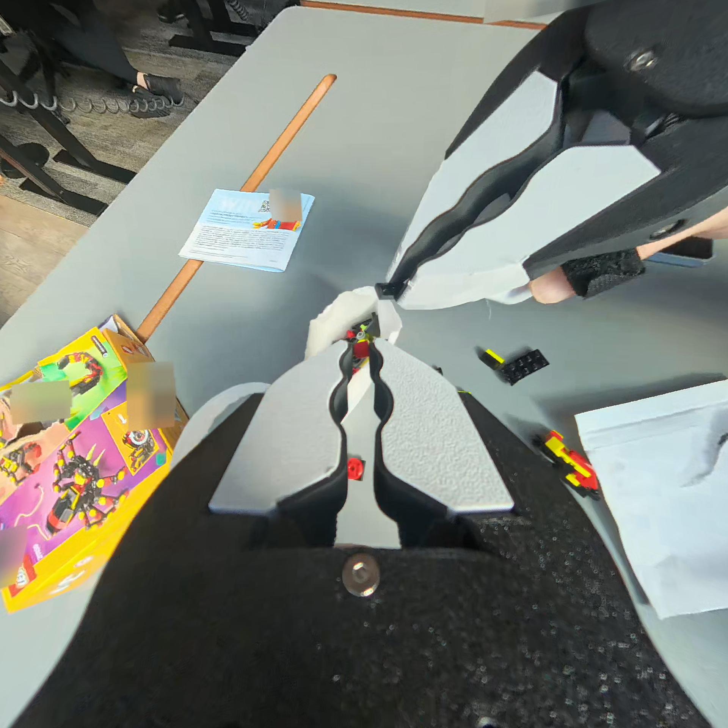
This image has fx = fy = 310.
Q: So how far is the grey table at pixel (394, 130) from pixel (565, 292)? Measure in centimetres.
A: ~37.0 cm
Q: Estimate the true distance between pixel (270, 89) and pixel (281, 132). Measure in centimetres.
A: ~9.8 cm
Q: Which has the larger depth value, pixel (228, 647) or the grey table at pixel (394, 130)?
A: the grey table at pixel (394, 130)
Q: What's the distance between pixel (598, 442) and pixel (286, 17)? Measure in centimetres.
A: ~75.0 cm
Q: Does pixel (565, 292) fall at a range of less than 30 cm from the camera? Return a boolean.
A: true
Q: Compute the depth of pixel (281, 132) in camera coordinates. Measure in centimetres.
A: ~40.5 cm
